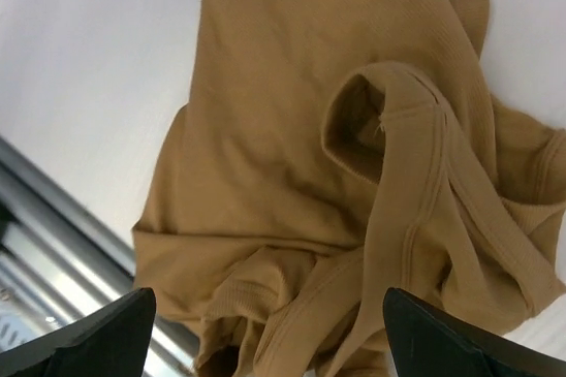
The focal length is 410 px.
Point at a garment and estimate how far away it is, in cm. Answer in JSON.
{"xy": [343, 161], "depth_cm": 20.4}
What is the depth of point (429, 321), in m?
0.110
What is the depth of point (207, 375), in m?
0.250
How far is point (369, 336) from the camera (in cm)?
20.8
